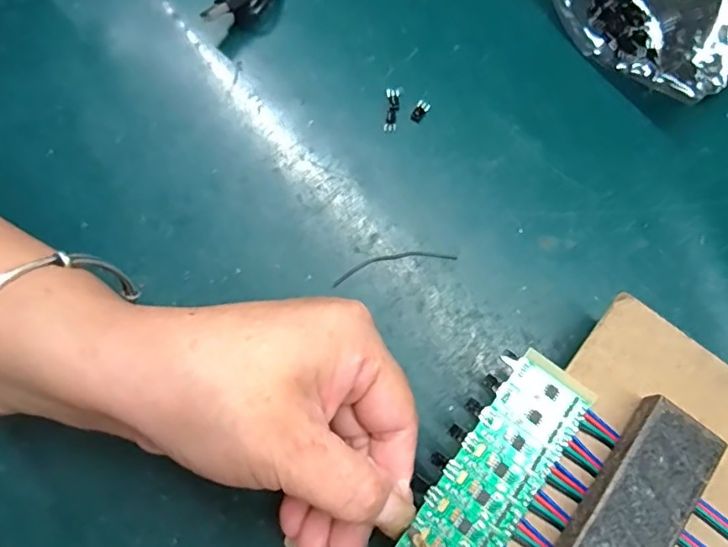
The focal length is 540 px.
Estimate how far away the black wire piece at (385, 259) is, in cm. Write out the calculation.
Endpoints: (331, 285), (457, 257)
Actual size ≈ 6.4 cm
Apparent size = √((457 - 331)² + (285 - 257)²) = 129 px
Depth = focal length × actual size / apparent size = 540 × 6.4 / 129 = 26.8 cm
